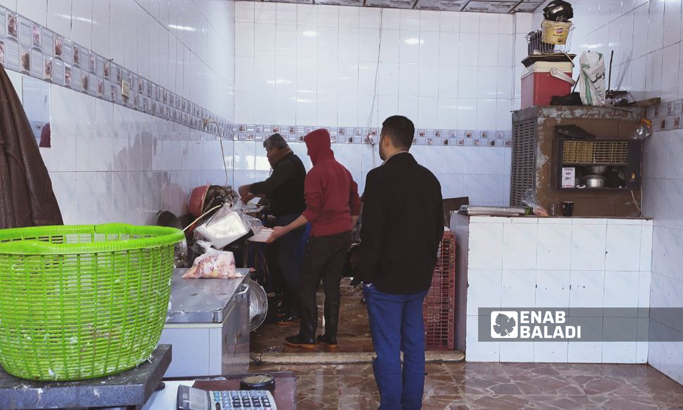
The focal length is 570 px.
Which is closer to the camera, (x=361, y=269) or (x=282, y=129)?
(x=361, y=269)

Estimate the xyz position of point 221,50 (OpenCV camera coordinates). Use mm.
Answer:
(-1318, -1700, 6312)

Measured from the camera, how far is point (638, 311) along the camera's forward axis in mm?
4387

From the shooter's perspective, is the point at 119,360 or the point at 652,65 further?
the point at 652,65

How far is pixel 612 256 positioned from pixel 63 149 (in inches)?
150

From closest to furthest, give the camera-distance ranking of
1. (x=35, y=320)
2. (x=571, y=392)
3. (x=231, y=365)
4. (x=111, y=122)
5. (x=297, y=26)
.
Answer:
(x=35, y=320) → (x=231, y=365) → (x=111, y=122) → (x=571, y=392) → (x=297, y=26)

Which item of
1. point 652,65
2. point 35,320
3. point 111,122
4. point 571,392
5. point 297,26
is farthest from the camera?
point 297,26

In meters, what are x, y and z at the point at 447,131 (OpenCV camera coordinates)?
(1.39, -0.96, 7.46)

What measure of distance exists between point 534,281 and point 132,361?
3620 mm

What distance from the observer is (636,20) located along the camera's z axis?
4.61 metres

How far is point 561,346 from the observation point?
4344 millimetres

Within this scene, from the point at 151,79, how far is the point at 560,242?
3138mm

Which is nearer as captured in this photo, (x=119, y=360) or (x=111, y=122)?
(x=119, y=360)

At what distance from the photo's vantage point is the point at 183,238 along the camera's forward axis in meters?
1.32

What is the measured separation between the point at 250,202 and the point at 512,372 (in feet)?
11.5

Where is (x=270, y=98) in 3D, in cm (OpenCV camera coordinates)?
(-91, -136, 732)

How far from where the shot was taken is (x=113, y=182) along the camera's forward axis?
3.00 metres

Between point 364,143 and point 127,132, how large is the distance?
443cm

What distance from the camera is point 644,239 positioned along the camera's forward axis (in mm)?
4340

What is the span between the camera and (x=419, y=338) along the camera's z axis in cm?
313

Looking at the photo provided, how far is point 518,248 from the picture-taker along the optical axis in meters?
4.30

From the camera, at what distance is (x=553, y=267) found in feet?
14.2

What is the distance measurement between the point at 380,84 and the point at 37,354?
21.7 ft
